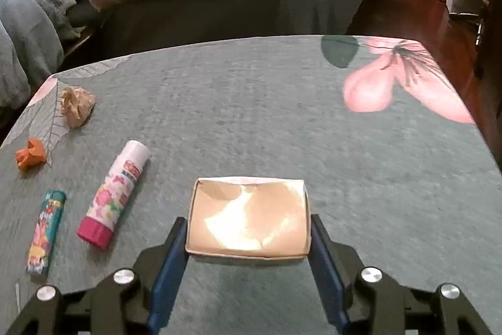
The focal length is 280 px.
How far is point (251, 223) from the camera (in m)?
0.112
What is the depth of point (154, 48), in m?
0.657
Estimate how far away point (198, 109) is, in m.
0.252
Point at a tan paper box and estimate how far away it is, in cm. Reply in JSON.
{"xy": [251, 220], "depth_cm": 11.2}
